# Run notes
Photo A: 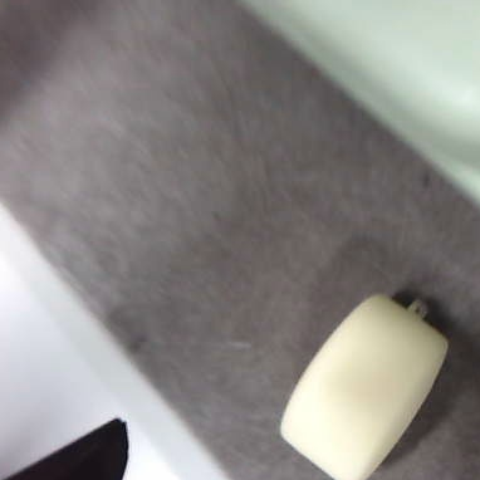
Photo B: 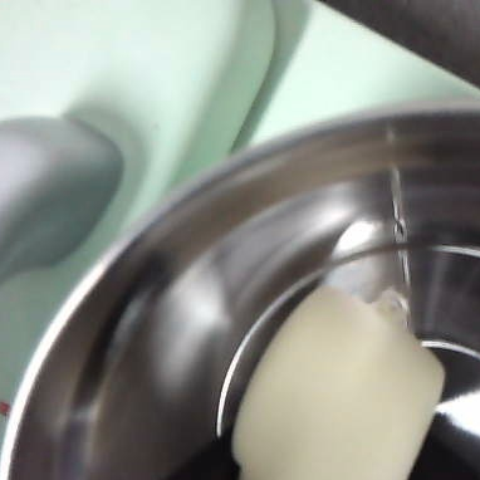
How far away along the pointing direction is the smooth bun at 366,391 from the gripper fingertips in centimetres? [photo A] 4.9 centimetres
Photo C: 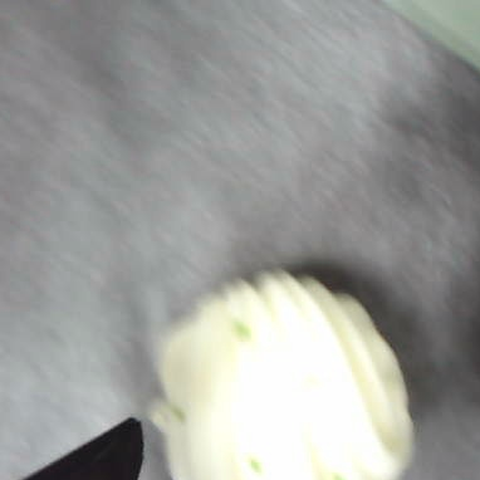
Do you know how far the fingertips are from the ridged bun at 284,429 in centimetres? 1.5 centimetres
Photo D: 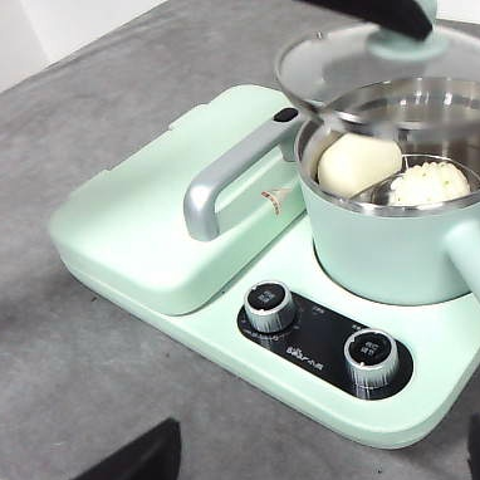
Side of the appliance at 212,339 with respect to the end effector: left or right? Left
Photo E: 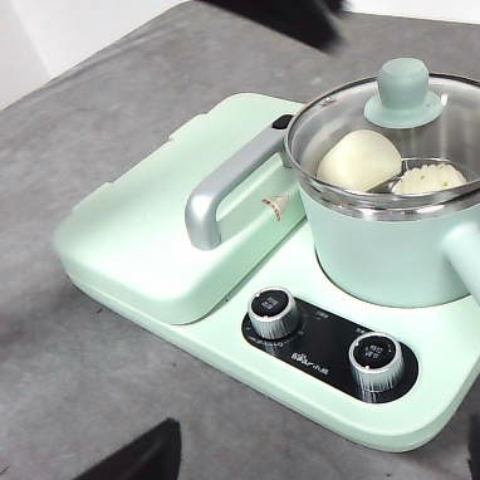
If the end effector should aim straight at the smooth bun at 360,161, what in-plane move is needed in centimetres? Right by 2.7 centimetres / up by 1.8 centimetres
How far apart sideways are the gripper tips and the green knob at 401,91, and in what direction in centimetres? Right by 4.8 centimetres
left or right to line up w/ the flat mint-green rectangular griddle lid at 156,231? Left
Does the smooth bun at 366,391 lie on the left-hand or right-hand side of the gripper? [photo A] Right
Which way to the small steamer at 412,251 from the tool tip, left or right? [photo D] Right
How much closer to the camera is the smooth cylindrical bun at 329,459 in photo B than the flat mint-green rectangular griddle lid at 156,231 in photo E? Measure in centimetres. 34.8 centimetres
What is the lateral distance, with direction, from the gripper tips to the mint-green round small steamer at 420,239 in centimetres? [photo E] Right by 6.0 centimetres
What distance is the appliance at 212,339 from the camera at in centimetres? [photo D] 39.4 centimetres
